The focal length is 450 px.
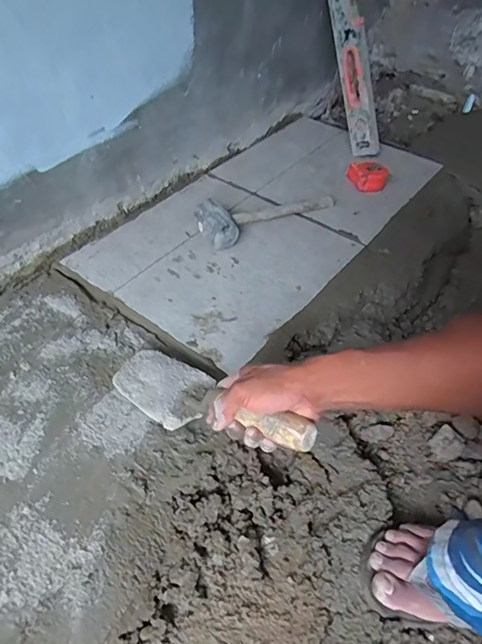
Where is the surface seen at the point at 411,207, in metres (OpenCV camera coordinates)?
(0.358, -0.241, 0.955)

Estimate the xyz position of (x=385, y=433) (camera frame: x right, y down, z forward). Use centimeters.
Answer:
(21.2, 16.4, 66.9)

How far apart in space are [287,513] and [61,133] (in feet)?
2.098

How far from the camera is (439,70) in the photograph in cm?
128.7

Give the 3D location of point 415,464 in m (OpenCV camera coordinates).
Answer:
(0.249, 0.203, 0.650)

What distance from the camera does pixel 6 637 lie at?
1.434ft

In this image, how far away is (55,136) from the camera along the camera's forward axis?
0.690 meters

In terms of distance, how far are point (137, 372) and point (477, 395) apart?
1.349 ft

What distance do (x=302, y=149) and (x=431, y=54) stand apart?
1.756 feet

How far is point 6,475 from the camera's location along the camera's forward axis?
545 millimetres

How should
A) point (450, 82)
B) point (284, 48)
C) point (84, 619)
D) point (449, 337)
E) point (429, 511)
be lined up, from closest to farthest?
point (449, 337), point (84, 619), point (429, 511), point (284, 48), point (450, 82)

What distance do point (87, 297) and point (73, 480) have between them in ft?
1.033

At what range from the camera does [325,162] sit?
1.048 meters

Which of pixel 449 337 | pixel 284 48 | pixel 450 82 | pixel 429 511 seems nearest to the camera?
pixel 449 337

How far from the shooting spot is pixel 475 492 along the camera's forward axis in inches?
24.57

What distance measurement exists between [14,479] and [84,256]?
0.408 m

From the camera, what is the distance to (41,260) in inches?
30.78

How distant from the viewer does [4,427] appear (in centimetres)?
58.6

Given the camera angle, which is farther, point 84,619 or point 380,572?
point 380,572

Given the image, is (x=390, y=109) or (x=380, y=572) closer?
(x=380, y=572)

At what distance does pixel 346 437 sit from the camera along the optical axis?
63.0cm

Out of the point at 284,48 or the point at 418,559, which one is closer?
the point at 418,559

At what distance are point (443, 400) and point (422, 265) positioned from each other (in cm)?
48.3
